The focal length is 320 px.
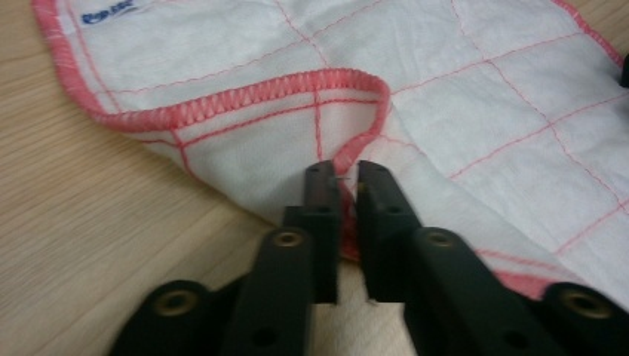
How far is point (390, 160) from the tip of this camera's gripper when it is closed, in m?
0.02

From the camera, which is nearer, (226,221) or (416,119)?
(226,221)

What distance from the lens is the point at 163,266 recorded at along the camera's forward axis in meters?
0.10

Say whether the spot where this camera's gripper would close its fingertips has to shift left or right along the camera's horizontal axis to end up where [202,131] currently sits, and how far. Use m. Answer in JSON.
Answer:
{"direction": "left", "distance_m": 0.043}

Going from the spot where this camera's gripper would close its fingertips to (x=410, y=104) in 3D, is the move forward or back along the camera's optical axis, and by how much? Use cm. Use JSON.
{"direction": "forward", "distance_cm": 3.3}

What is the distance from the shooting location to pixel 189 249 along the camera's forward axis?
0.342ft

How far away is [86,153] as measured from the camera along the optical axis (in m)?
0.11

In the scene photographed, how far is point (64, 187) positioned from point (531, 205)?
0.18m

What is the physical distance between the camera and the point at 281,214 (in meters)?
0.09

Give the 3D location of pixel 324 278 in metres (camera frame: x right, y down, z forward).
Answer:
(0.003, 0.024, 0.077)

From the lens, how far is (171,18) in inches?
5.65

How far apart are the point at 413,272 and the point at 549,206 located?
106 millimetres

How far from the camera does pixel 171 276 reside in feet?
0.33

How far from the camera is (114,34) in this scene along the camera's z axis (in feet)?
0.44

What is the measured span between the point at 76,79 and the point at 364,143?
0.368 feet

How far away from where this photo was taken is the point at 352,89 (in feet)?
0.39

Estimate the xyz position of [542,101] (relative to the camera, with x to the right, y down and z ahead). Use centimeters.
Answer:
(11.9, -3.9, 16.5)

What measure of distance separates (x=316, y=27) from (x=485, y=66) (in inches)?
3.59

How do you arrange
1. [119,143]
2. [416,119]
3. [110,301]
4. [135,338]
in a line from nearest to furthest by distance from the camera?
[135,338], [110,301], [119,143], [416,119]

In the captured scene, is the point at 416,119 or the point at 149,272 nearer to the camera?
the point at 149,272

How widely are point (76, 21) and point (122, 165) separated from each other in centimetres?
7.3

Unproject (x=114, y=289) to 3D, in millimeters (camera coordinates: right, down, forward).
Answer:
(-59, 34, 96)

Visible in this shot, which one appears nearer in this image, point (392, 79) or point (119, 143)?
point (119, 143)

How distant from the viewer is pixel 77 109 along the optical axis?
0.12 metres

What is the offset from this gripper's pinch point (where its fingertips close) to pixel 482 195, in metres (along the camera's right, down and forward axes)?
(0.060, 0.001, 0.020)

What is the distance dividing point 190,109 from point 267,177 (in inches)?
1.18

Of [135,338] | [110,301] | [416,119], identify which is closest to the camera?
[135,338]
